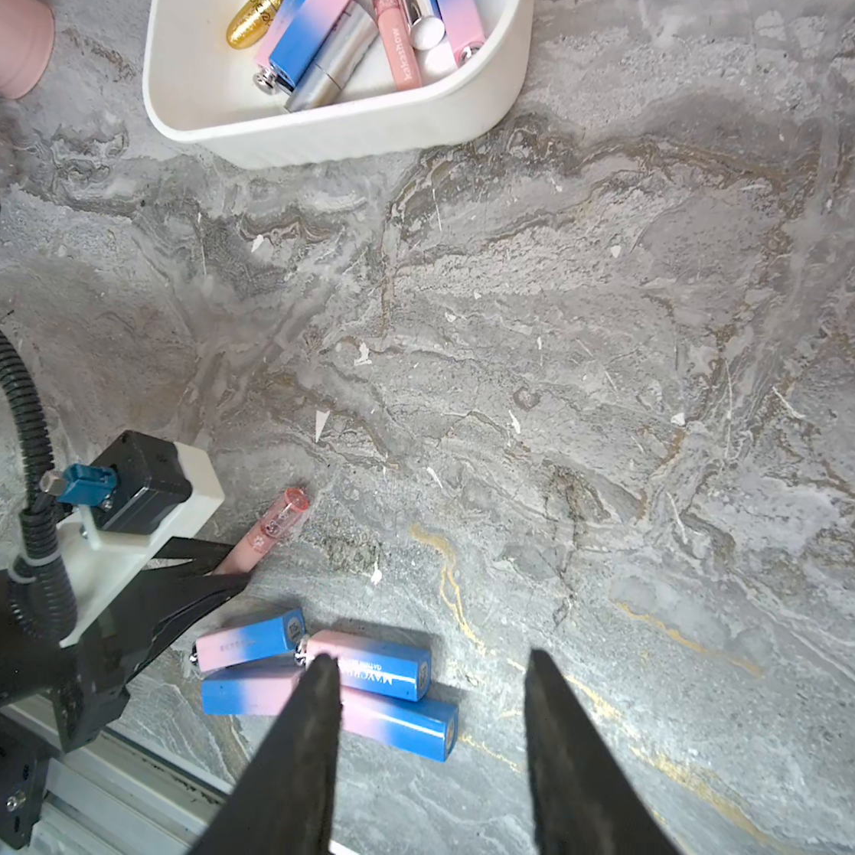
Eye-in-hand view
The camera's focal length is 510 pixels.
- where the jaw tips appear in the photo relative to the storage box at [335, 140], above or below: below
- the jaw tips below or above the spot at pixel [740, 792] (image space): above
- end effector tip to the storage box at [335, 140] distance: 28 centimetres
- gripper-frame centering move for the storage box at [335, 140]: left by 6 centimetres / up by 8 centimetres
